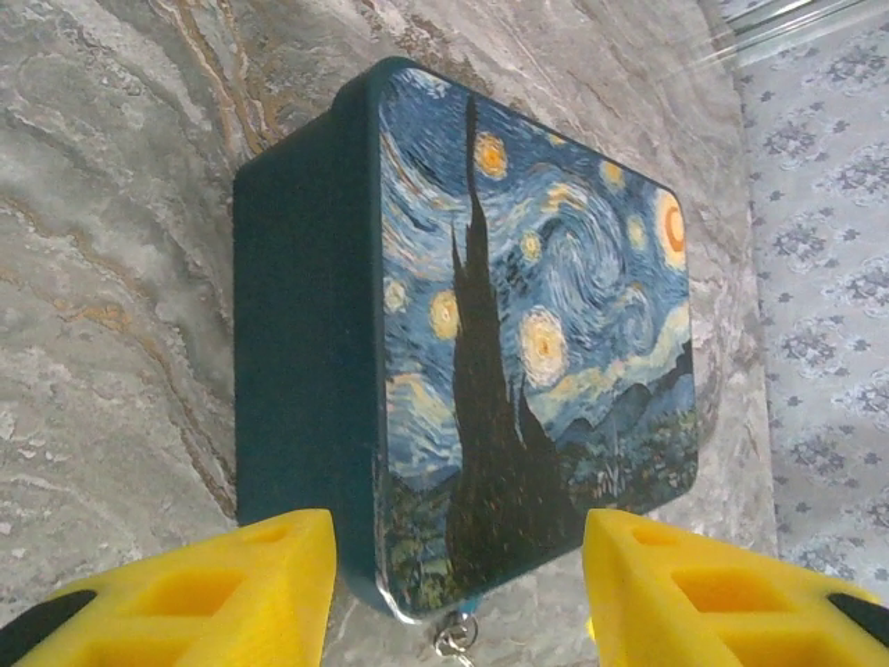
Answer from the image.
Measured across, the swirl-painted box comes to 12.8 cm.
